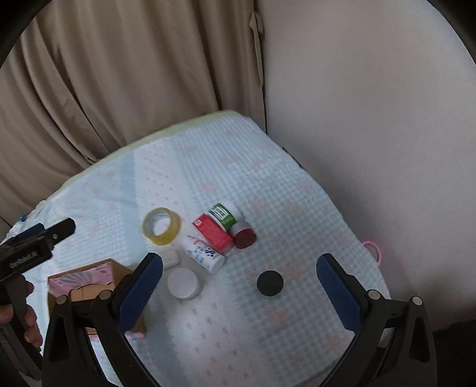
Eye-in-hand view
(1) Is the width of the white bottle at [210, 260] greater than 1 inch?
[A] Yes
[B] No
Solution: [A] Yes
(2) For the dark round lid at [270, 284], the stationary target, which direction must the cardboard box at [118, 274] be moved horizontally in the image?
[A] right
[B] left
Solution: [A] right
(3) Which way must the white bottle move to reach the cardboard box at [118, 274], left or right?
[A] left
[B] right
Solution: [A] left
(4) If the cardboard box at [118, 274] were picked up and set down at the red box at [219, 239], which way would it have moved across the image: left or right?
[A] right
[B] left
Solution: [A] right
